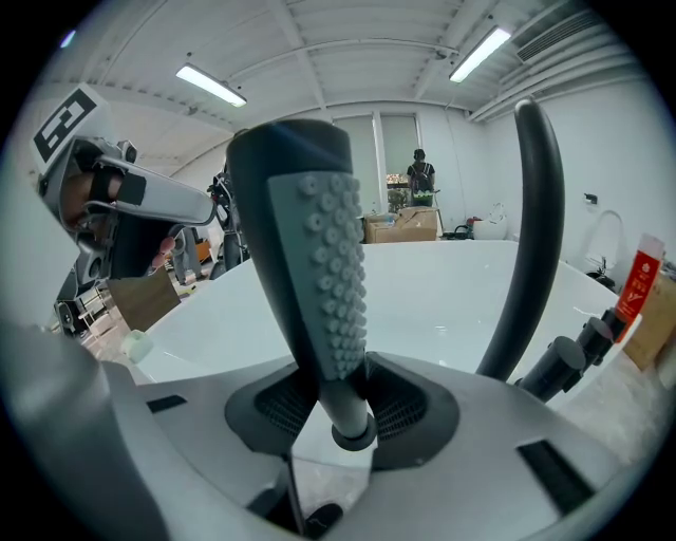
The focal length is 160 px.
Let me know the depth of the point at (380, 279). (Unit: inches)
about 31.2 in
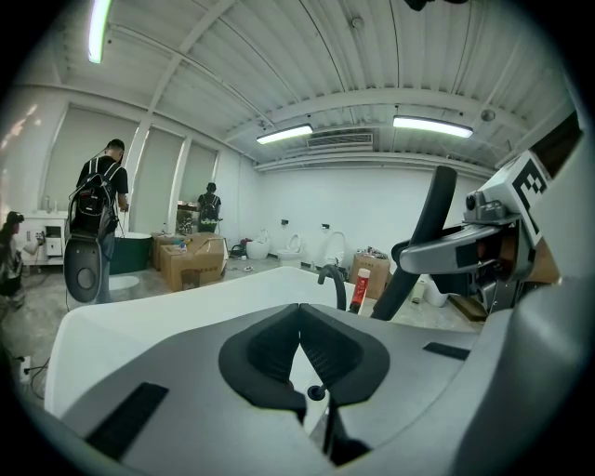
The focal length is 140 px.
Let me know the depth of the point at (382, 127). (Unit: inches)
about 83.4 in
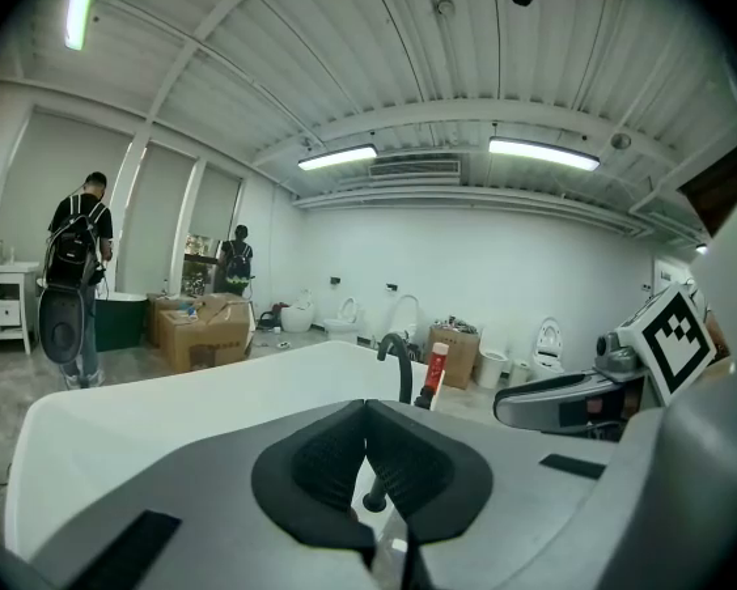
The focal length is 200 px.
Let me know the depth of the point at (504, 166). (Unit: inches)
about 101.3 in
